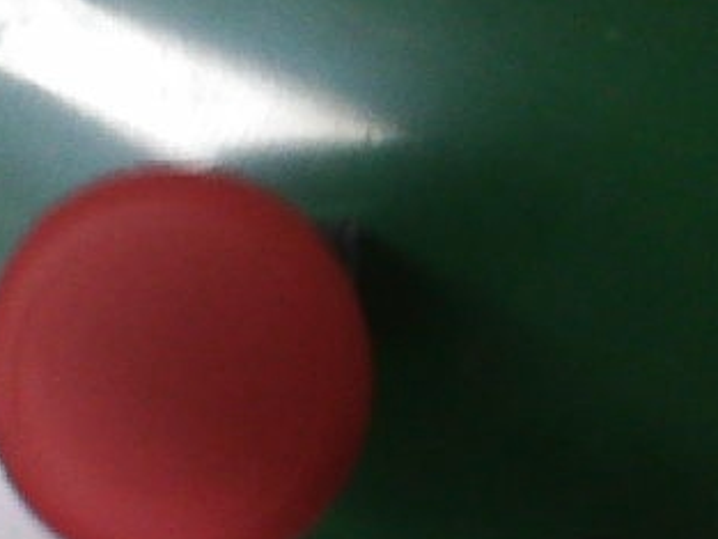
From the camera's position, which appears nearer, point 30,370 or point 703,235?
point 30,370

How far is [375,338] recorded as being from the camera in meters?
0.182

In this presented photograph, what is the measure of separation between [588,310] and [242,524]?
10.0cm

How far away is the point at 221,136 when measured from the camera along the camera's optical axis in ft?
0.588

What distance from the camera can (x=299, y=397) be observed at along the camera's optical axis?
0.094 metres

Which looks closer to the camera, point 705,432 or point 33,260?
point 33,260

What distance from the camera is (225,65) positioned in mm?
179

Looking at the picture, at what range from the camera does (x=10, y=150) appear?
17.9 cm

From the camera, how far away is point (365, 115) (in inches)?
7.06

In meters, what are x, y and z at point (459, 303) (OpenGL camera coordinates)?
(0.016, -0.006, -0.181)

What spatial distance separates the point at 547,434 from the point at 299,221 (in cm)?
9.5

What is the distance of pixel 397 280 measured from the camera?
0.181 meters

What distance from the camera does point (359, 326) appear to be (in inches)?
3.89

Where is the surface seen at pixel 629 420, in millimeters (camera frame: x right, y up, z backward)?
(42, -24, -183)

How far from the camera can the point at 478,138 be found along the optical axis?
0.180m

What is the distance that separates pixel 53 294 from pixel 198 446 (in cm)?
1.8

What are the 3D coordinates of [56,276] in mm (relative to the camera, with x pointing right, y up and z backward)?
(-26, -1, -94)

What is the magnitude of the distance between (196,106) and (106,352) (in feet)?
0.301

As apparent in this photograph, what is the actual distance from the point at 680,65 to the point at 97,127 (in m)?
0.089

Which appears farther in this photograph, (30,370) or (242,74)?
(242,74)

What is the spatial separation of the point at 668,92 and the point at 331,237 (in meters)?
0.055
